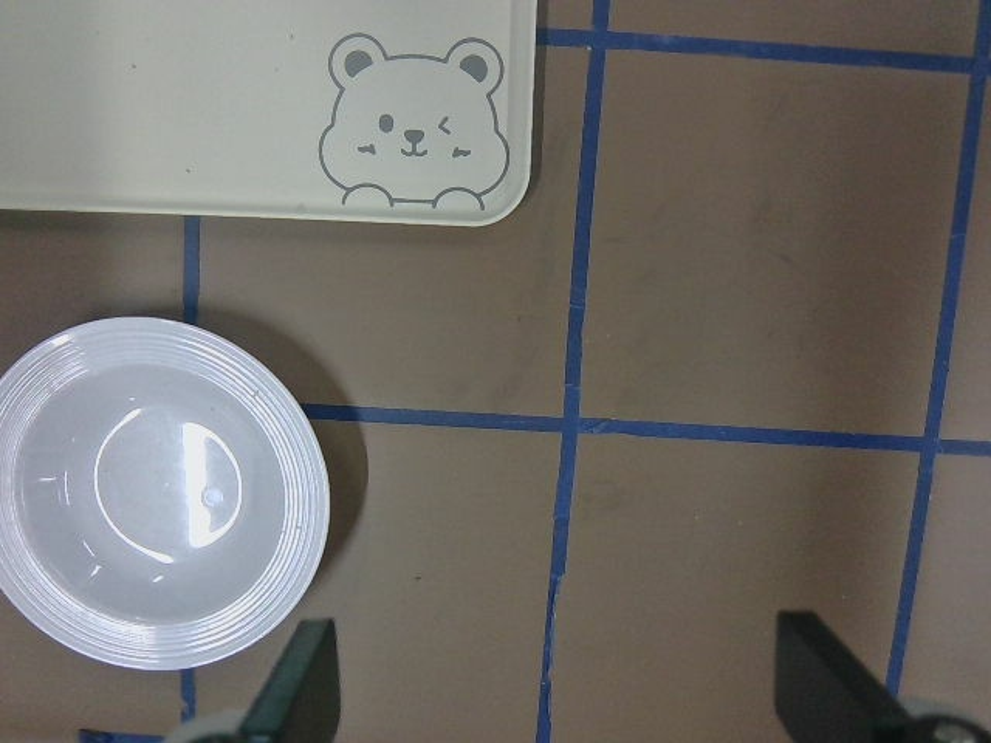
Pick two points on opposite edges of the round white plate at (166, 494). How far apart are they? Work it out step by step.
True size ≈ 22.6 cm
Edge pixels: (164, 321), (164, 669)
Apparent size = 669 − 321 = 348 px
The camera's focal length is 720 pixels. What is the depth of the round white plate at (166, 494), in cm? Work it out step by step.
Depth = focal length × true size / apparent size = 720 × 22.6 / 348 = 46.8 cm
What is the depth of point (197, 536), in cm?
47.2
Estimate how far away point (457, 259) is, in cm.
45.4
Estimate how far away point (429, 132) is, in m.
0.441
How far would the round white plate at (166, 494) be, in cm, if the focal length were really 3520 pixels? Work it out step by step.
Depth = focal length × true size / apparent size = 3520 × 22.6 / 348 = 228.6 cm
